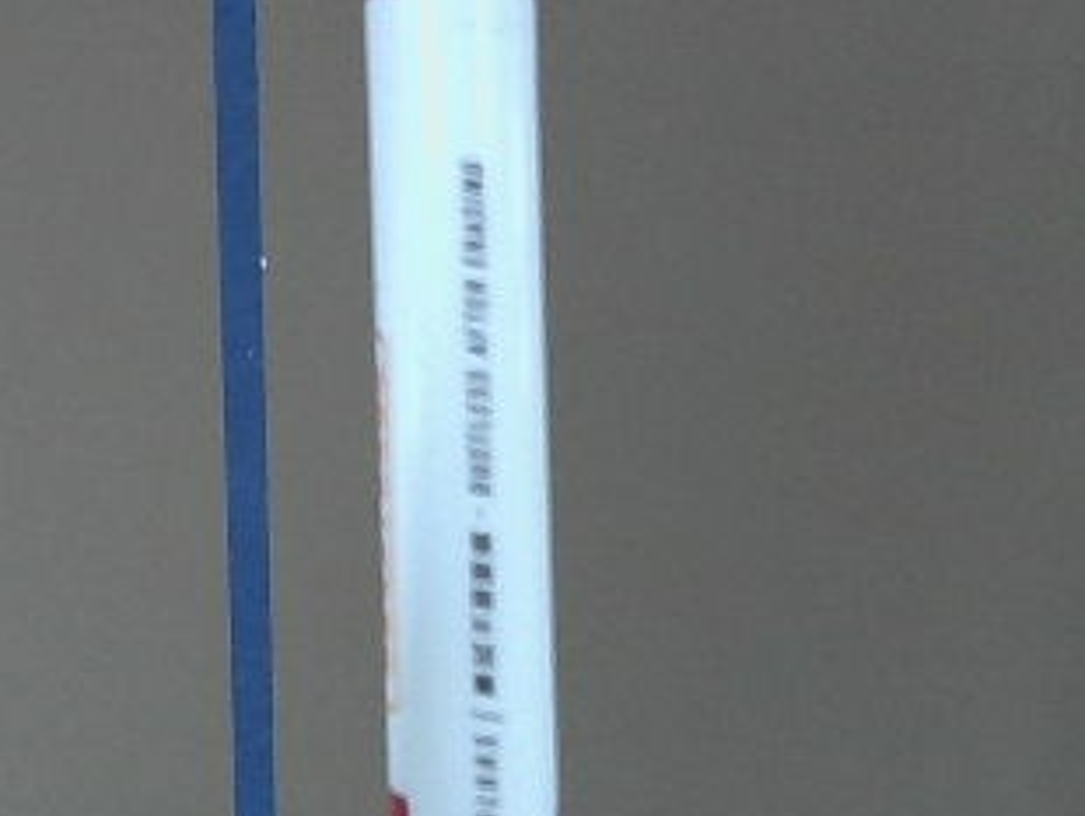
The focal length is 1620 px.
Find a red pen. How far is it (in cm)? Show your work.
Location: (463, 569)
Opposite edges: (382, 563), (550, 558)
Span in pixels = √((550 - 382)² + (563 - 558)²) = 168 px
Actual span ≈ 1.3 cm
Depth = focal length · actual span / span in pixels = 1620 · 1.3 / 168 = 12.5 cm
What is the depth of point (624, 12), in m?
0.381
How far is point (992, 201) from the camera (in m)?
0.391
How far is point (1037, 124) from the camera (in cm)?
38.9
